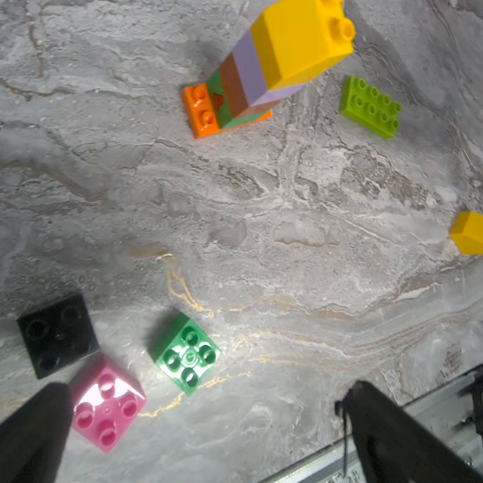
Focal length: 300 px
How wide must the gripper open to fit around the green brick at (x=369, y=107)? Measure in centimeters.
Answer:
3.4 cm.
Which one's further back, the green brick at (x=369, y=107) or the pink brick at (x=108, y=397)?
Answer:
The green brick.
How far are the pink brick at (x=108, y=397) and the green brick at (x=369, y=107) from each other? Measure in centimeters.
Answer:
28.8 cm.
